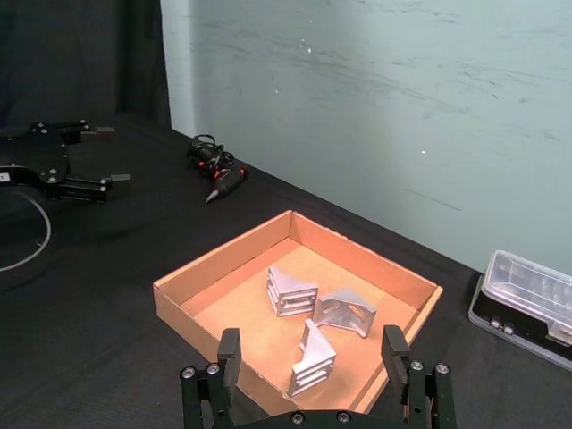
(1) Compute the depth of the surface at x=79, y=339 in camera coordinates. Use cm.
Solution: 29.9
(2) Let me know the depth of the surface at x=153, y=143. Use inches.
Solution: 26.4
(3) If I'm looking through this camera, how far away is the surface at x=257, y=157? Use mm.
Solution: 1024
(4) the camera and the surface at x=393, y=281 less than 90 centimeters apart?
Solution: yes
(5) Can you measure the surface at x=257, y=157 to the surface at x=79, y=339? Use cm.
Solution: 78.0
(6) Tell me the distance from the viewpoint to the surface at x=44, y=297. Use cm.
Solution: 33.2
